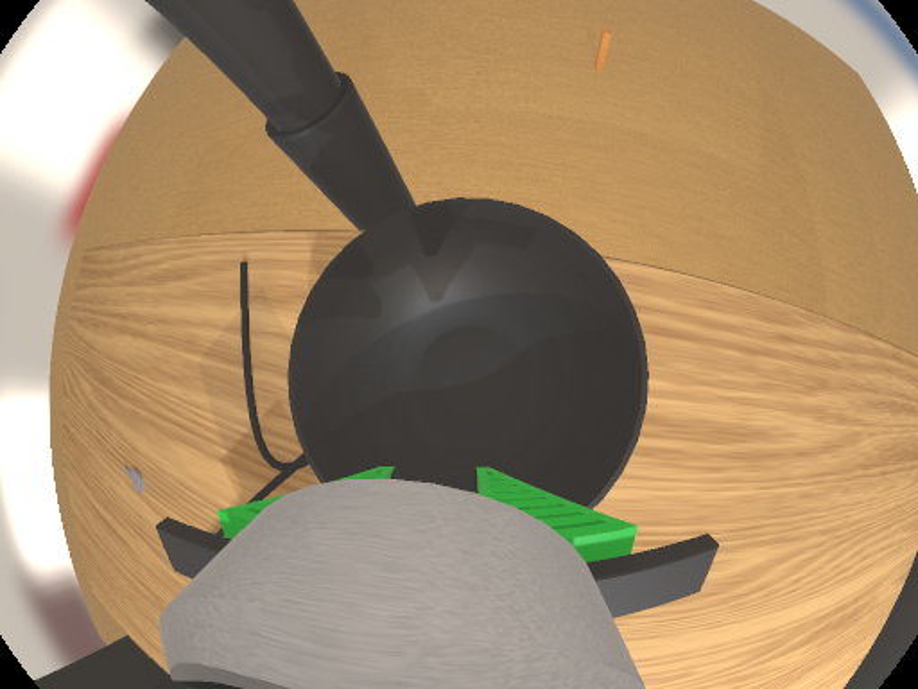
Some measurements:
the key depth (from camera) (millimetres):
227
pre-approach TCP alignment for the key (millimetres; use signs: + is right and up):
(-345, -110)
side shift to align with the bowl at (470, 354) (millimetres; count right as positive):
+14
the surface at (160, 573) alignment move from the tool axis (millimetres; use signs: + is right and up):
(-344, -229)
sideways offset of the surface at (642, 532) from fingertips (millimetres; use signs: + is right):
+127
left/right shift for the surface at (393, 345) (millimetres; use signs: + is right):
-31
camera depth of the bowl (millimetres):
197
